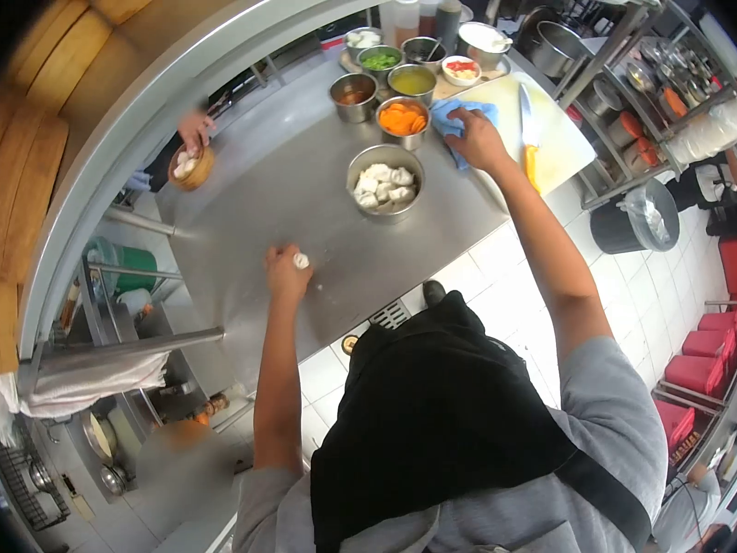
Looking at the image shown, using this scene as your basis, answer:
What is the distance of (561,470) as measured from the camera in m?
0.137

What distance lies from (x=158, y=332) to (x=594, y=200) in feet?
7.888

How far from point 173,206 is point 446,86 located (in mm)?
838

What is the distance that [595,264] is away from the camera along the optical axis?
1.266 metres

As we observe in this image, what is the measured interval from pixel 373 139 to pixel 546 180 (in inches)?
17.65

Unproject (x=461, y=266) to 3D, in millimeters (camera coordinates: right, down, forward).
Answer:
(470, -52, 1372)

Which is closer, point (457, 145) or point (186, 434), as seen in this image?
point (457, 145)

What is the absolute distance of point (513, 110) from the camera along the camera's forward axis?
57.0cm

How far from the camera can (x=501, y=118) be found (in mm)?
570

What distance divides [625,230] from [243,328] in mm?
2116

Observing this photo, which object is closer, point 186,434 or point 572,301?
point 572,301

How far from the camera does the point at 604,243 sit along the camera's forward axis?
1263mm

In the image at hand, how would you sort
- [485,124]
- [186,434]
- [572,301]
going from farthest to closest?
[186,434], [485,124], [572,301]

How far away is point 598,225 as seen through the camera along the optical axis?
4.180 ft

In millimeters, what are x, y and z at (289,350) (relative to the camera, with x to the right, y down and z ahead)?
(-139, 130, 472)

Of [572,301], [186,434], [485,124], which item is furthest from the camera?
[186,434]

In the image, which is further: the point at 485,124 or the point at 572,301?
the point at 485,124

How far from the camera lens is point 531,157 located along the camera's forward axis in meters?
0.557

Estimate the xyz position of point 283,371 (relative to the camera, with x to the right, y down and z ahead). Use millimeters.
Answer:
(-142, 157, 436)

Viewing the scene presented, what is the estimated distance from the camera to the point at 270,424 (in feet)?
1.186

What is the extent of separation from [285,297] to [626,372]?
0.528 m

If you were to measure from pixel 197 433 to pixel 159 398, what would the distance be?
1.122ft

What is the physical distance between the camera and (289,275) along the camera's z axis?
1.733 ft
